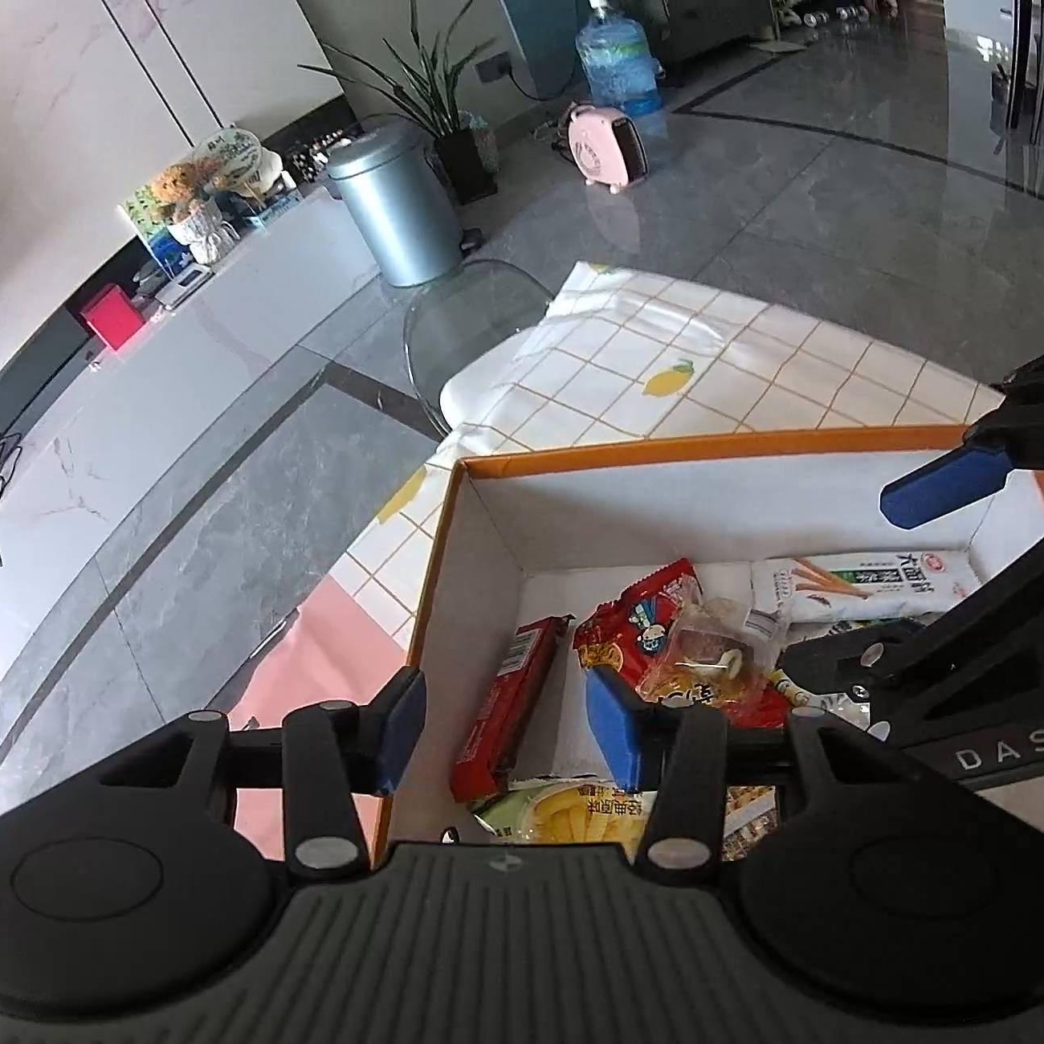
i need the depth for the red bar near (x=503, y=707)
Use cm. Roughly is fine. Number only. 27
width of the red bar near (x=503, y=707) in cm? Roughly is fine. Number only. 2
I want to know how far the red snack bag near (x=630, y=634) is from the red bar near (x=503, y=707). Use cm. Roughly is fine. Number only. 7
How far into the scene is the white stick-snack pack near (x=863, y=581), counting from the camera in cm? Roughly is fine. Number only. 27
